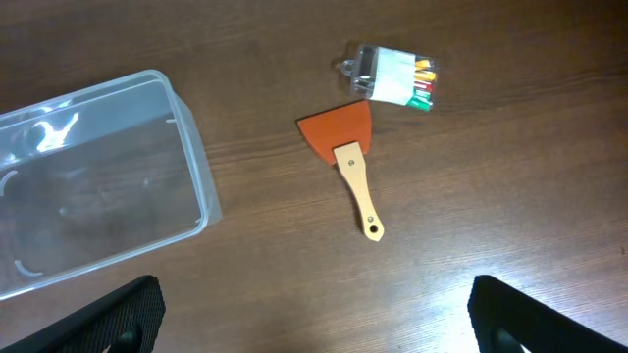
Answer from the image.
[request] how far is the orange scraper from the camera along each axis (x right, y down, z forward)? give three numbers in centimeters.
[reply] (3.5, -6.2, 42.7)
